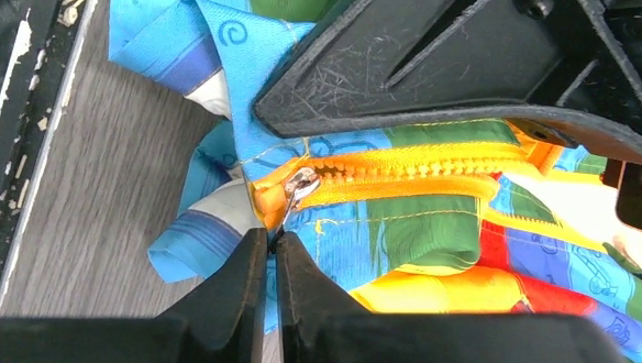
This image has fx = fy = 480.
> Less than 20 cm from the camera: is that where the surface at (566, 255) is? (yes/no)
no
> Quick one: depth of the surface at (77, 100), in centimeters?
17.3 cm
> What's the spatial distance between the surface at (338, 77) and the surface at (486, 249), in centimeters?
22.1 cm
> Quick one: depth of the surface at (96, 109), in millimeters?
178 mm
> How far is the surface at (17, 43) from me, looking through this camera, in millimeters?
156 mm
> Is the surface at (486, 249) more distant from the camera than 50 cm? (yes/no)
no
